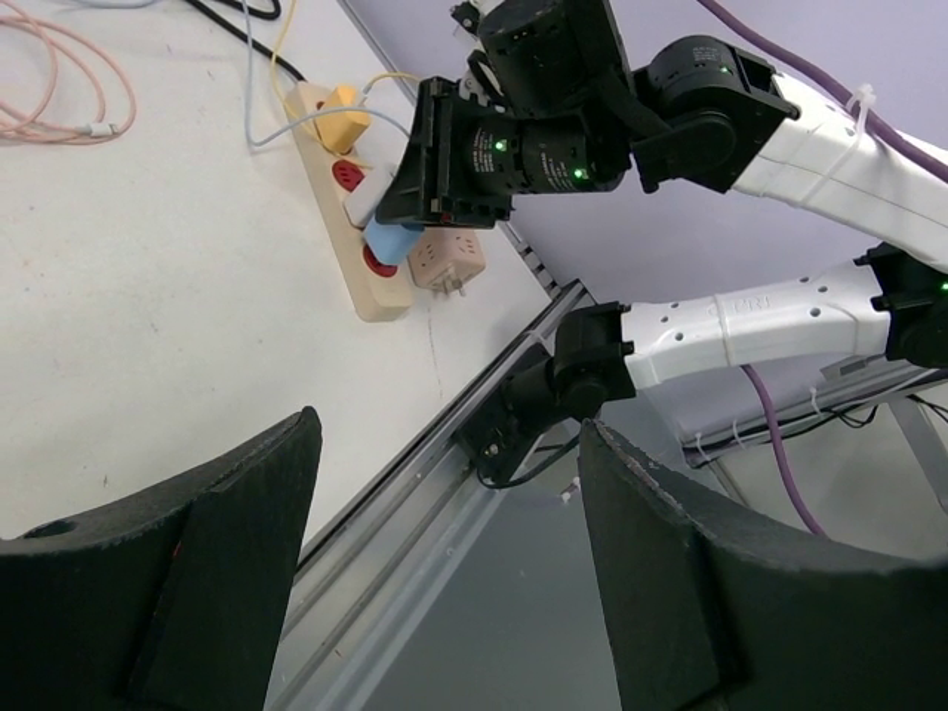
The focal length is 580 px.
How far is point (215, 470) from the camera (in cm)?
10.2
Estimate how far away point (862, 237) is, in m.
0.649
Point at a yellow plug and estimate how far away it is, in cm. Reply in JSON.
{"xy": [341, 129], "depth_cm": 52.7}
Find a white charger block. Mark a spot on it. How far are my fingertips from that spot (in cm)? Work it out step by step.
Where the fingertips would meet: pixel (448, 428), depth ≈ 14.9 cm
White charger block: pixel (360, 203), depth ≈ 51.1 cm
Ahead = object depth - fingertip depth = 51.1 - 14.9 = 36.2 cm
Right of the fingertips ≈ -9.2 cm
Down from the fingertips ≈ -15.5 cm
Distance = √(ahead² + right² + down²) = √(36.2² + (-9.2)² + (-15.5)²) = 40.4 cm
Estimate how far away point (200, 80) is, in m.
0.512
